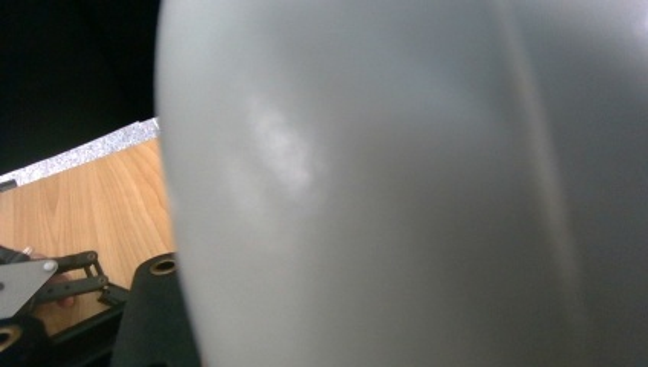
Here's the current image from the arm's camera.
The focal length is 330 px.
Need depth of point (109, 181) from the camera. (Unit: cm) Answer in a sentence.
In this image, the depth of point (109, 181) is roughly 40.6 cm.
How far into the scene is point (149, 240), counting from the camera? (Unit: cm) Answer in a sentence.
Looking through the camera, point (149, 240) is about 35.0 cm away.
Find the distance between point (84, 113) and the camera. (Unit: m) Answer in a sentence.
In camera coordinates, point (84, 113) has a depth of 1.047 m.
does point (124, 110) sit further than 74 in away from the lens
No
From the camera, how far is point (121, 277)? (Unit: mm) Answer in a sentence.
In camera coordinates, point (121, 277) has a depth of 322 mm.
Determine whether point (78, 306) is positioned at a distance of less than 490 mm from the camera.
Yes
